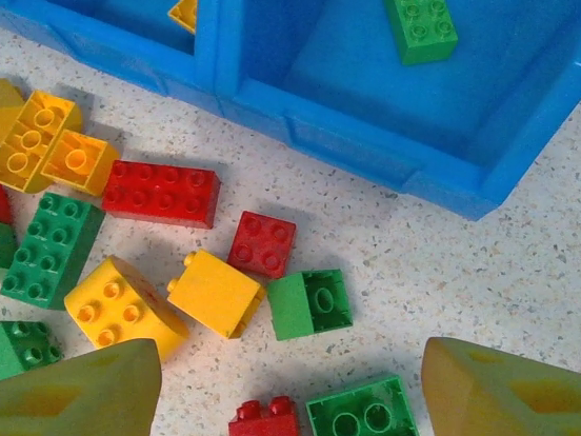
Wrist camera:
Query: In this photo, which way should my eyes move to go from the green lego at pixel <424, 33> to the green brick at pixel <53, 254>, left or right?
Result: Left.
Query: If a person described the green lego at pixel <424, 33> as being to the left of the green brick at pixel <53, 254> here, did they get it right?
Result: No.
